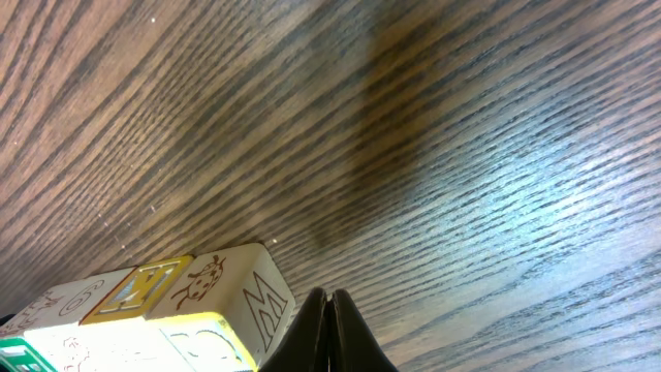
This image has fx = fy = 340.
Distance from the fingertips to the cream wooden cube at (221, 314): 29 millimeters.
